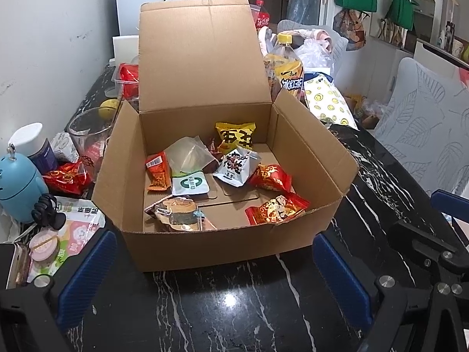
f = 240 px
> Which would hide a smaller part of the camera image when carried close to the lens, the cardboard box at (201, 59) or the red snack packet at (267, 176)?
the red snack packet
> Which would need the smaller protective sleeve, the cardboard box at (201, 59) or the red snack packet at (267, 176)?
the red snack packet
